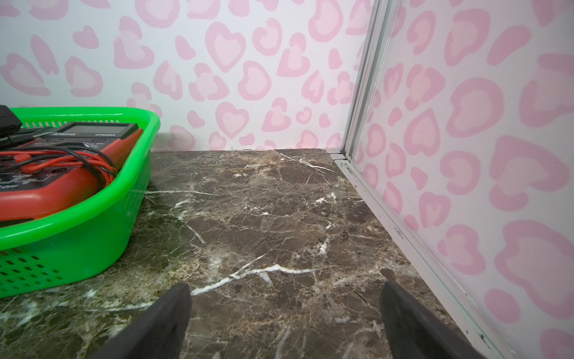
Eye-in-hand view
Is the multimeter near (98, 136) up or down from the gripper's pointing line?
up
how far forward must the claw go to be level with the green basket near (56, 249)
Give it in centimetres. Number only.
5.8
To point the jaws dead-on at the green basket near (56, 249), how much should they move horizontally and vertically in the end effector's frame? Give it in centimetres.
left by 18.7, down by 3.2
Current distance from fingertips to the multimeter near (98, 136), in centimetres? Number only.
28.1
